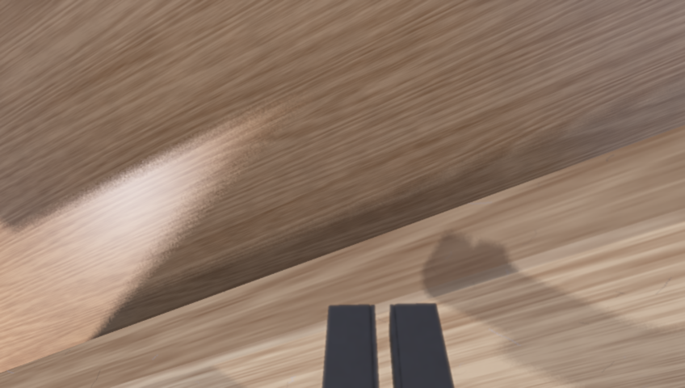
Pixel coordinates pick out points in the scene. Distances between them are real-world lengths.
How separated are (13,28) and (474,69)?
0.743 m

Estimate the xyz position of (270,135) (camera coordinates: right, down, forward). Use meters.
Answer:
(-0.133, -0.108, 0.931)

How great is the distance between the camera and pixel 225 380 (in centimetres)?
17.0

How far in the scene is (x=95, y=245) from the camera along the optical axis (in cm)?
114.0

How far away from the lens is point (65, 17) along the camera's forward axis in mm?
788

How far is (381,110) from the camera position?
0.892 m

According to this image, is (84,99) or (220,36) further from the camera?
(84,99)

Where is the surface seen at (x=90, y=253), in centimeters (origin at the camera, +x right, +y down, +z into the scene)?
(-57.8, 13.6, 115.8)

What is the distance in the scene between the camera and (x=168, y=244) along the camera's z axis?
1.134 meters

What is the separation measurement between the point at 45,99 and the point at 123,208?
268 millimetres

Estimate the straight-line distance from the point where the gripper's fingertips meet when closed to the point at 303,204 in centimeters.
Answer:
94.3

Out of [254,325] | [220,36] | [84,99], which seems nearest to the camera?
[254,325]

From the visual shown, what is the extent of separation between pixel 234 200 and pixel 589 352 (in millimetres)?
936

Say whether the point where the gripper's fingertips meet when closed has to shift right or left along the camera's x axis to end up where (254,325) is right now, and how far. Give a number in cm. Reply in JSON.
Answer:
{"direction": "left", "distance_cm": 3.7}

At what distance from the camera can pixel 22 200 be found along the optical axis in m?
1.051

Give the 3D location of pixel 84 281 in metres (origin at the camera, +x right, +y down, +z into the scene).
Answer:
(-0.627, 0.213, 1.228)

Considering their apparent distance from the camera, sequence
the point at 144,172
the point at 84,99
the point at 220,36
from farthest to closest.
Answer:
1. the point at 144,172
2. the point at 84,99
3. the point at 220,36

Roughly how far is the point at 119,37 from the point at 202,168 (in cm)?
28.0

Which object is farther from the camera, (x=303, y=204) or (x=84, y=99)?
(x=303, y=204)

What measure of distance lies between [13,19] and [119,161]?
0.958 ft

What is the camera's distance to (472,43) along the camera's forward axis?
0.806m

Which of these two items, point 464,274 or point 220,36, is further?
point 220,36

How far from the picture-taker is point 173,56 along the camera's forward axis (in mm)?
830

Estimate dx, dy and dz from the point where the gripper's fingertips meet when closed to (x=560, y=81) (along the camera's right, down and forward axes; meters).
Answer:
(0.357, -0.215, 0.742)

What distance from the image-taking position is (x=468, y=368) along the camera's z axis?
16.2 cm

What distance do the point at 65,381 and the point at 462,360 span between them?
150 millimetres
